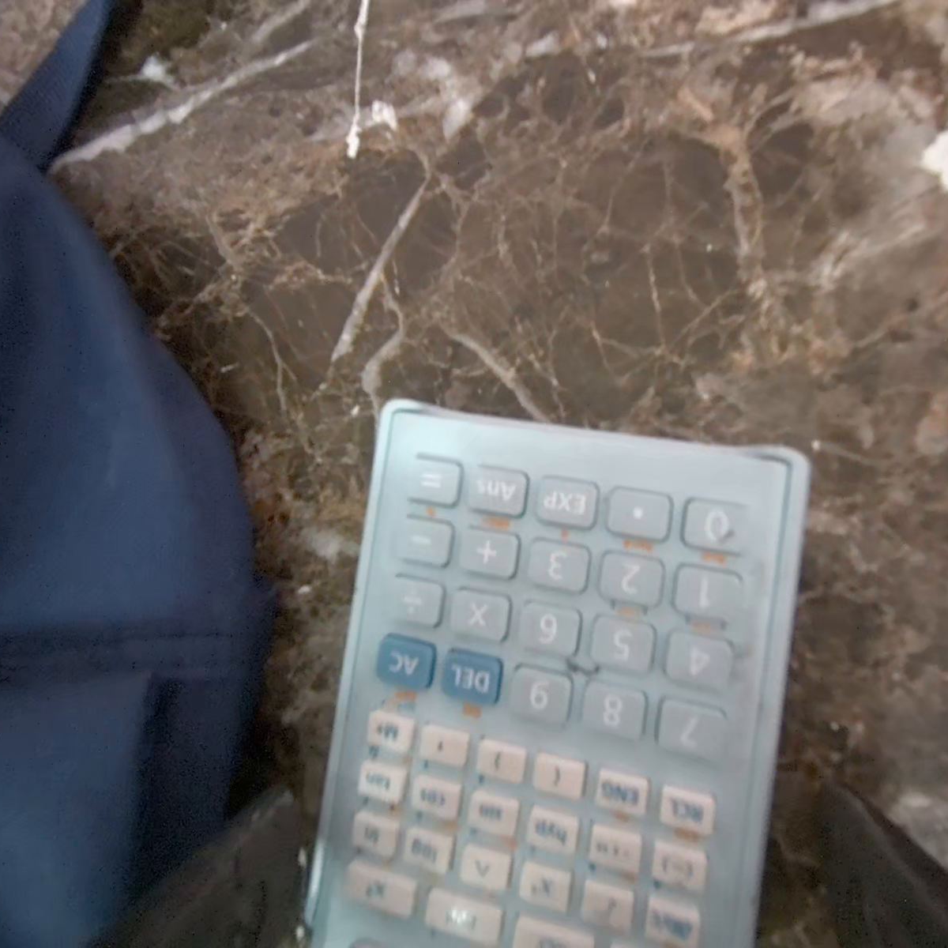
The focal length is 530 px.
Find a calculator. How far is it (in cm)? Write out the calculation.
Position in the image: (555, 732)
Edge pixels: (342, 672), (778, 726)
Apparent size = sqrt((778 - 342)^2 + (726 - 672)^2) = 439 px
Real size: about 7.9 cm
Distance from the camera = focal length * real size / apparent size = 530 * 7.9 / 439 = 9.5 cm
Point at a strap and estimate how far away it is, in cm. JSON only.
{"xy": [39, 116], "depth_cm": 14.6}
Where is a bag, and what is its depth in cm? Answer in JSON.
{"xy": [34, 597], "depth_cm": 9.9}
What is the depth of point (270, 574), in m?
0.125
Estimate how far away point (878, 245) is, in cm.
10.5
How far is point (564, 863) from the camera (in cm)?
9.4
